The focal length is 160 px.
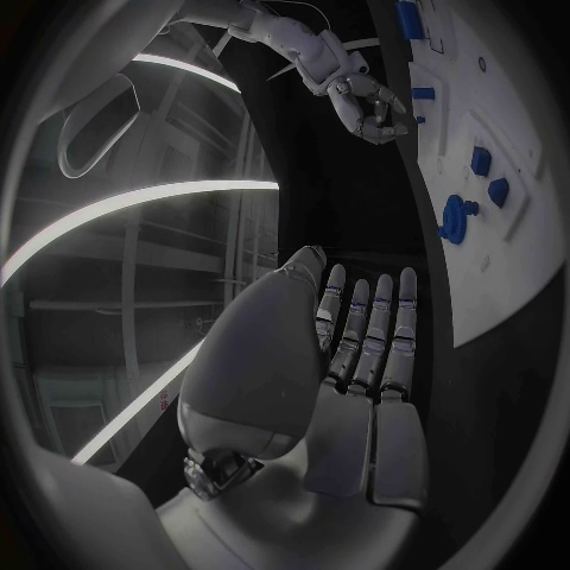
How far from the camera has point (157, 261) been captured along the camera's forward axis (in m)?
1.499

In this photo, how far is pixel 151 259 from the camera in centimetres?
143.9

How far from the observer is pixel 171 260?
1640 millimetres
